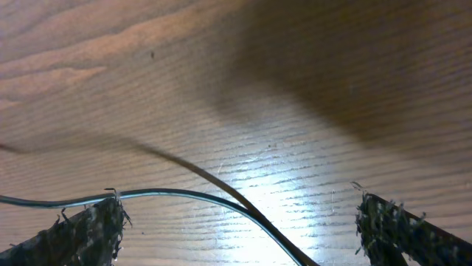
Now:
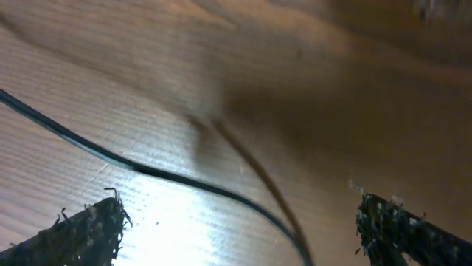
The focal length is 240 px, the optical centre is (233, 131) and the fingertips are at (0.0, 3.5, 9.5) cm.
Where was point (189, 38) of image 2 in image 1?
[88, 94]
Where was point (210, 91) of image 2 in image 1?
[118, 121]
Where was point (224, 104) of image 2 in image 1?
[131, 125]
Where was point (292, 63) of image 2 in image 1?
[152, 65]
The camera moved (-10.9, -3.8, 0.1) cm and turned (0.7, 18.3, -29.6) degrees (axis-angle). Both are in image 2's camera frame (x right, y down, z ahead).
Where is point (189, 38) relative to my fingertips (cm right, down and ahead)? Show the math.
Match in image 1: (88, 94)
Lens distortion: small
Without the rotation = (88, 94) rotated by (-0.7, -18.3, 29.6) degrees = (11, -21)
Shift in x = 11 - 189 = -178 px
Pixels from centre = 11 - 233 = -222 px
Depth = (focal length * move right - pixels from centre * move ahead) / shift = (240 * (-10.9) - (-222) * 0.1) / (-178) = (-2616 - (-22.2)) / (-178) = -2593.8 / (-178) = 14.6 cm
Right of the camera = (x - centre x) * depth / focal length = (189 - 233) * 14.6 / 240 = -2.7 cm
Down from the camera = (y - centre y) * depth / focal length = (38 - 131) * 14.6 / 240 = -5.7 cm
From the fingertips = (right, down, depth) - fingertips = (-2.7, -5.7, 14.6) - (0.0, 3.5, 9.5) = (-2.7, -9.2, 5.1) cm
Between the fingers? no
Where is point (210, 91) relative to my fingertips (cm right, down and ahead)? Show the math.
Match in image 1: (118, 121)
Lens distortion: small
Without the rotation = (118, 121) rotated by (-0.7, -18.3, 29.6) degrees = (33, 31)
Shift in x = 33 - 210 = -177 px
Pixels from centre = 33 - 233 = -200 px
Depth = (focal length * move right - pixels from centre * move ahead) / shift = (240 * (-10.9) - (-200) * 0.1) / (-177) = (-2616 - (-20)) / (-177) = -2596 / (-177) = 14.7 cm
Right of the camera = (x - centre x) * depth / focal length = (210 - 233) * 14.7 / 240 = -1.4 cm
Down from the camera = (y - centre y) * depth / focal length = (91 - 131) * 14.7 / 240 = -2.5 cm
From the fingertips = (right, down, depth) - fingertips = (-1.4, -2.5, 14.7) - (0.0, 3.5, 9.5) = (-1.4, -6.0, 5.2) cm
Between the fingers? no
